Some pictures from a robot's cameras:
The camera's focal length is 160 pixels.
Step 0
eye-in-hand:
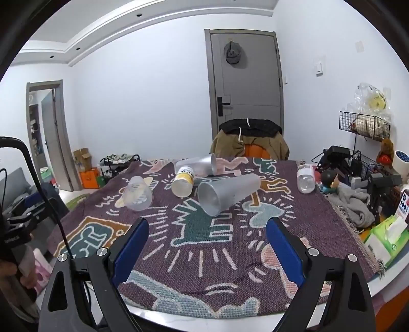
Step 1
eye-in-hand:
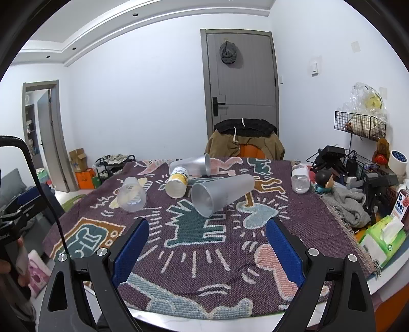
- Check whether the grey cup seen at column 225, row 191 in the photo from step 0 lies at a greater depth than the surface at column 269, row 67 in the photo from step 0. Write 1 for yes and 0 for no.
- 0
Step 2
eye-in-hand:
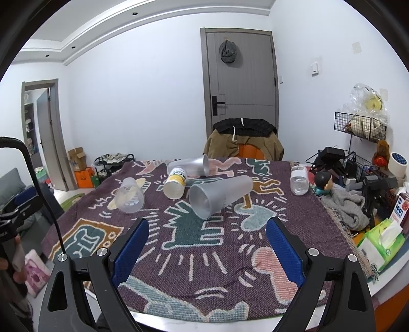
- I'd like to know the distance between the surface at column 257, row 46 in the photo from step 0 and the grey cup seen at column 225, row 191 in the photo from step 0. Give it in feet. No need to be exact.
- A straight line from the surface at column 257, row 46 in the photo from step 0 to the grey cup seen at column 225, row 191 in the photo from step 0 would be 6 feet long.
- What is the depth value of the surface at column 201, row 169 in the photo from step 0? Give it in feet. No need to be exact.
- The camera sees the surface at column 201, row 169 in the photo from step 0 at a depth of 2 feet.
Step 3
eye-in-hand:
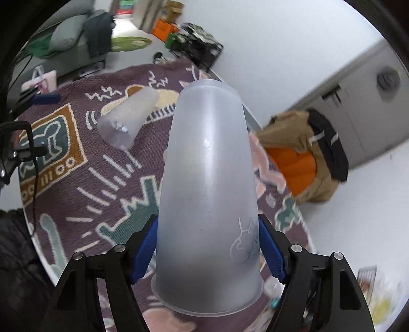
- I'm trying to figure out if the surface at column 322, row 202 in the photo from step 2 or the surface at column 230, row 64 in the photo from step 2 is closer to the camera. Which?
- Of the surface at column 322, row 202 in the photo from step 2 and the surface at column 230, row 64 in the photo from step 2, the one in front from the camera's view is the surface at column 322, row 202 in the photo from step 2.
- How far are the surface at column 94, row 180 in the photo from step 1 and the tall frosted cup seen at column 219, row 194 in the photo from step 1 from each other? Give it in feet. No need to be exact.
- The surface at column 94, row 180 in the photo from step 1 and the tall frosted cup seen at column 219, row 194 in the photo from step 1 are 8 feet apart.
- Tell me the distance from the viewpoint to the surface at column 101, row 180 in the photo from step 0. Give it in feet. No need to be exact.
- The distance between the lens and the surface at column 101, row 180 in the photo from step 0 is 7 feet.
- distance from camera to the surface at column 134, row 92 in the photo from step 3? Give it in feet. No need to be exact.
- The z-distance from the camera to the surface at column 134, row 92 in the photo from step 3 is 1 foot.
